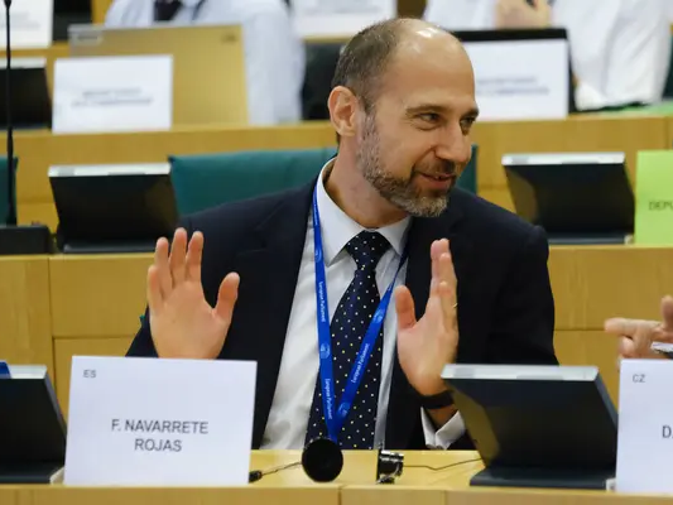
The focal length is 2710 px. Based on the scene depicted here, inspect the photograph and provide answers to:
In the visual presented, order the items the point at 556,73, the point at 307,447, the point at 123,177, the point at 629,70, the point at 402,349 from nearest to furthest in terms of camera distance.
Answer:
the point at 307,447 → the point at 402,349 → the point at 123,177 → the point at 556,73 → the point at 629,70

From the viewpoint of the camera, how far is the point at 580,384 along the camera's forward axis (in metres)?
3.38

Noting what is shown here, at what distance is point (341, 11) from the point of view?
11.9m

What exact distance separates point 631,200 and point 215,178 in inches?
48.2

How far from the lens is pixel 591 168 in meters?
6.46

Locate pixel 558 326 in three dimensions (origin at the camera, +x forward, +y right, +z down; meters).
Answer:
(6.43, 0.53, 0.18)

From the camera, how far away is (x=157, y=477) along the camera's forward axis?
350cm

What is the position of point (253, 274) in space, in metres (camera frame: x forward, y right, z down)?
(4.74, -0.15, 0.04)

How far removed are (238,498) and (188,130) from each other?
4996 mm

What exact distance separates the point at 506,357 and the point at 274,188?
257 cm

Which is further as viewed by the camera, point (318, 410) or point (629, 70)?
point (629, 70)

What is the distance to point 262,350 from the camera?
459cm

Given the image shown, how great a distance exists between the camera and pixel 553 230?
6.71 m

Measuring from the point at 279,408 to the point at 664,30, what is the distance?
6307mm

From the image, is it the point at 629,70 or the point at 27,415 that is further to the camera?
the point at 629,70

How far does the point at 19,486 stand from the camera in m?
3.57

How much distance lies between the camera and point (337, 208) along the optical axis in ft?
15.7

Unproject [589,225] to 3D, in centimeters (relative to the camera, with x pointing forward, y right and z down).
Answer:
(667, 62, -7)

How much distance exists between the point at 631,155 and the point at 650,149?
7cm

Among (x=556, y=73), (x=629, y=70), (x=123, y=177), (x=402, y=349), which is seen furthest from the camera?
(x=629, y=70)

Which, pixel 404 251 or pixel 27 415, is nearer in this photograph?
pixel 27 415

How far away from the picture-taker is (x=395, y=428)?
14.6ft

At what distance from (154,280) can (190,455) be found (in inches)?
29.2
